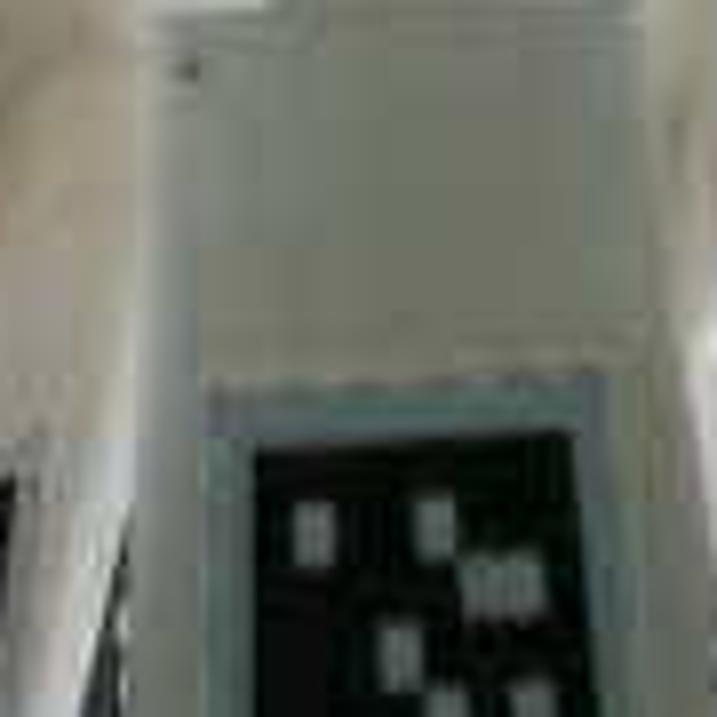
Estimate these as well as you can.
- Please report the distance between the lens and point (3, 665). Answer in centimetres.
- About 13 cm.
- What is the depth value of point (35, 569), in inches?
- About 5 in.
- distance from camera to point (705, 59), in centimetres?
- About 13 cm.
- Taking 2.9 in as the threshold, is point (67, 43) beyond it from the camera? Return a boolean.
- True
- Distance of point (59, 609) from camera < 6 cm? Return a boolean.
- False
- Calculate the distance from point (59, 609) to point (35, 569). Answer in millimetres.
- About 4 mm.
